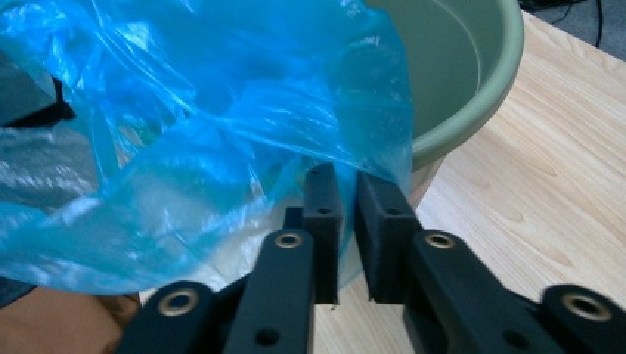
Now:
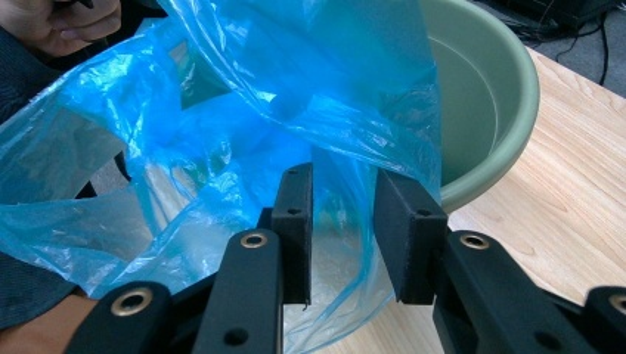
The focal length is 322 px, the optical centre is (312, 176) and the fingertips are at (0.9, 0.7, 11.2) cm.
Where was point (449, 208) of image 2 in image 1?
[423, 162]
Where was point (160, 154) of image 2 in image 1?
[106, 106]
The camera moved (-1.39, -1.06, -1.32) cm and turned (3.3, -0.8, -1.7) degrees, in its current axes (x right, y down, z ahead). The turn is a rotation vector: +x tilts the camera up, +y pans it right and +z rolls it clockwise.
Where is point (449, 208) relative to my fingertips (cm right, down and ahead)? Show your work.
In image 1: (423, 162)
Lens distortion: small
Corrected for the turn = (423, 162) rotated by (-3.3, 0.8, 1.7) degrees = (428, 184)
Disparity in y = 184 - 208 = -24 px
Pixels from centre = 184 - 176 = 8 px
Depth = (focal length * move down - pixels from centre * move ahead) / disparity = (322 * (-1.06) - 8 * (-1.32)) / (-24) = (-341.32 - (-10.56)) / (-24) = -330.76 / (-24) = 13.8 cm
Right of the camera = (x - centre x) * depth / focal length = (449 - 312) * 13.8 / 322 = 5.9 cm
Down from the camera = (y - centre y) * depth / focal length = (208 - 176) * 13.8 / 322 = 1.4 cm
Offset = (right, down, depth) - fingertips = (5.9, 1.4, 13.8) - (0.9, 0.7, 11.2) = (5.0, 0.7, 2.6) cm
Between the fingers? no
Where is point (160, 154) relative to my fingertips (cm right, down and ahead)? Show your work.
In image 1: (106, 106)
Lens distortion: small
Corrected for the turn = (106, 106) rotated by (-3.3, 0.8, 1.7) degrees = (116, 120)
Disparity in x = 116 - 160 = -44 px
Pixels from centre = 116 - 312 = -196 px
Depth = (focal length * move right - pixels from centre * move ahead) / disparity = (322 * (-1.39) - (-196) * (-1.32)) / (-44) = (-447.58 - 258.72) / (-44) = -706.3 / (-44) = 16.1 cm
Right of the camera = (x - centre x) * depth / focal length = (160 - 312) * 16.1 / 322 = -7.6 cm
Down from the camera = (y - centre y) * depth / focal length = (154 - 176) * 16.1 / 322 = -1.1 cm
Offset = (right, down, depth) - fingertips = (-7.6, -1.1, 16.1) - (0.9, 0.7, 11.2) = (-8.5, -1.8, 4.9) cm
Between the fingers? no
